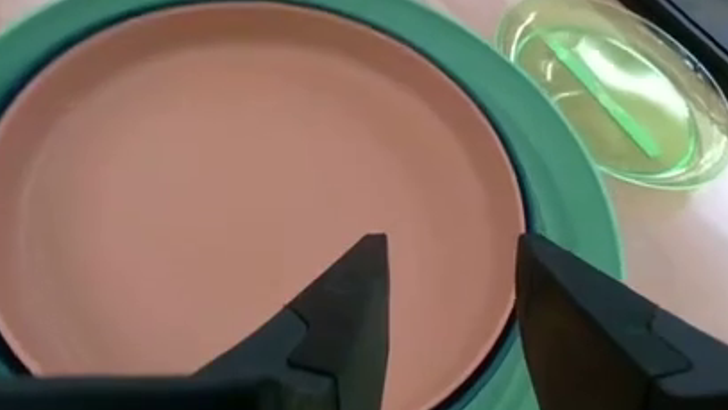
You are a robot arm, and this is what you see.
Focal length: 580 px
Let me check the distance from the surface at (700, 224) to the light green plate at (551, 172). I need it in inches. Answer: 4.5 inches
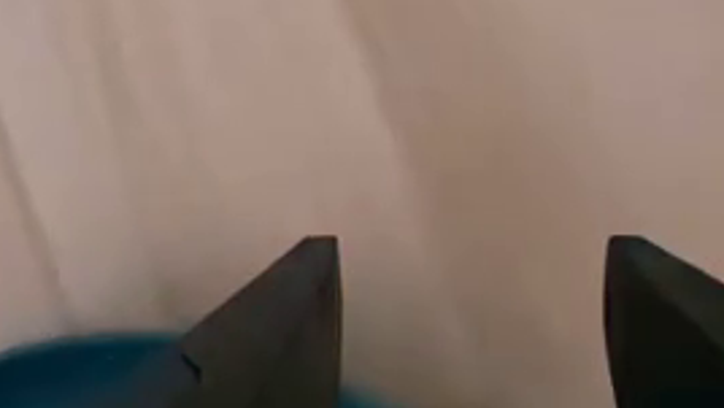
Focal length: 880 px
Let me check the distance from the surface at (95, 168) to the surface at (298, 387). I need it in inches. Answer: 6.6 inches
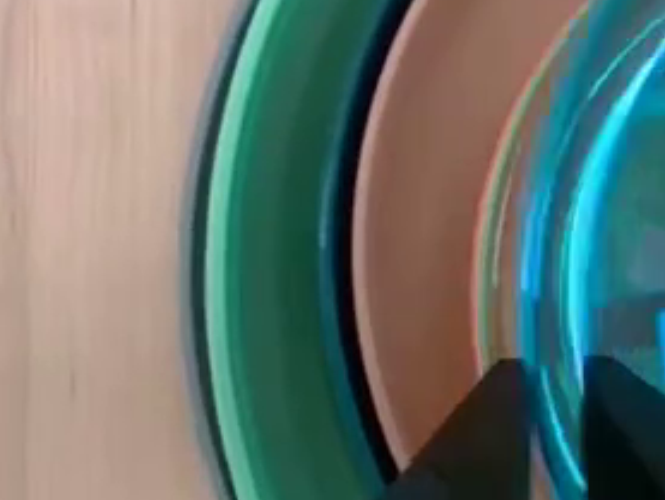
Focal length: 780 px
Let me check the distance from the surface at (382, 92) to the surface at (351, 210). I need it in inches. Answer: 0.8 inches
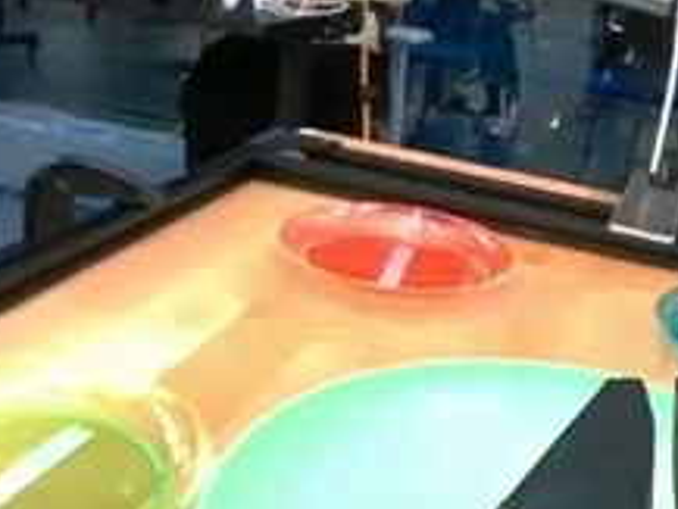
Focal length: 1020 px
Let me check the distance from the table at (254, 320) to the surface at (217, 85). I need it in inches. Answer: 84.4 inches
